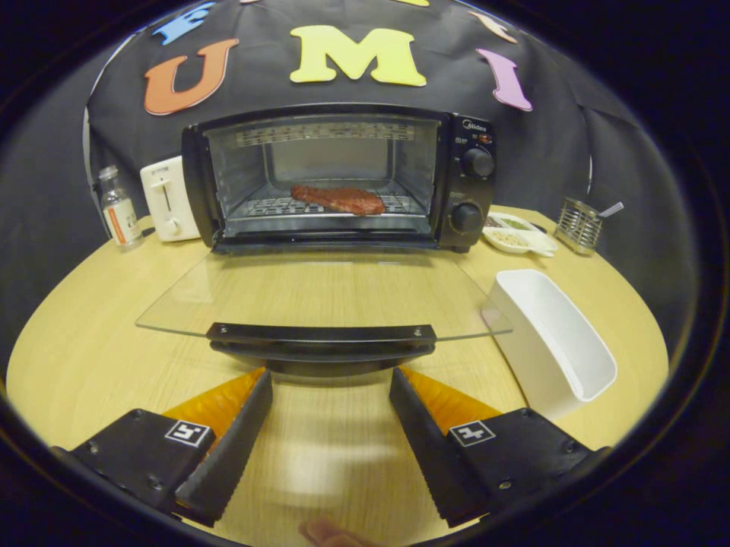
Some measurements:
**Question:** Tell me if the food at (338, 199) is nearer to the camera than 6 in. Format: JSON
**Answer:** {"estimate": false}

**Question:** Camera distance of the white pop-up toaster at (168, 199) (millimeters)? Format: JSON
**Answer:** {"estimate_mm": 270}

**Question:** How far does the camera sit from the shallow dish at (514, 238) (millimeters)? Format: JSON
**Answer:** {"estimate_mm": 343}

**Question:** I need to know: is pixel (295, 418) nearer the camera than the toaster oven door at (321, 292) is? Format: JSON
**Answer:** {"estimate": true}

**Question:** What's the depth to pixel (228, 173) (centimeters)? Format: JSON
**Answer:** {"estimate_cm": 25.6}

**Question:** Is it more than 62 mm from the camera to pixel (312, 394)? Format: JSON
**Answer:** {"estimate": true}

